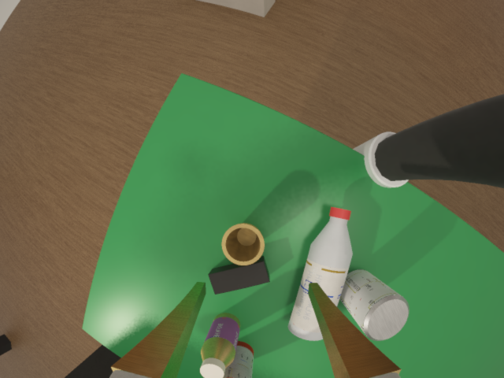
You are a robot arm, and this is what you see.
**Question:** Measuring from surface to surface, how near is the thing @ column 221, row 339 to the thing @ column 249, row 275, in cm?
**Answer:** 4.8

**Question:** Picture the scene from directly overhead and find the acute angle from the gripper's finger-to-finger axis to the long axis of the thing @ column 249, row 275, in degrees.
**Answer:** 16

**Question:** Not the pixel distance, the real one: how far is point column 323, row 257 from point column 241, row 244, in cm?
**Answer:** 12.3

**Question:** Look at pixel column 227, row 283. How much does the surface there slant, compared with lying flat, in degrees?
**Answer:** 0

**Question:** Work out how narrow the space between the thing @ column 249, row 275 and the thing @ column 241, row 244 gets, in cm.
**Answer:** 1.4

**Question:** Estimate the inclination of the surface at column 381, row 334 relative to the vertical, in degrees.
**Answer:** 90

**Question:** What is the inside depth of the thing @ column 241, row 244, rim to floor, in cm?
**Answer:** 6.3

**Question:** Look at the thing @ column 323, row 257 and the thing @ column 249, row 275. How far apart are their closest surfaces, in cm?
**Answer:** 4.5

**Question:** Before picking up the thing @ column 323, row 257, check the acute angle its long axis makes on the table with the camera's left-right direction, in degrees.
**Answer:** 78

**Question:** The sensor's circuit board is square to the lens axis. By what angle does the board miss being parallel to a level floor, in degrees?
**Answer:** 3

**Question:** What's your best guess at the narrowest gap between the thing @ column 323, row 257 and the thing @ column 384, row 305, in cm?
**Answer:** 0.7

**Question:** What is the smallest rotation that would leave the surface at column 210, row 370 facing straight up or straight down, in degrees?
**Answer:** 0

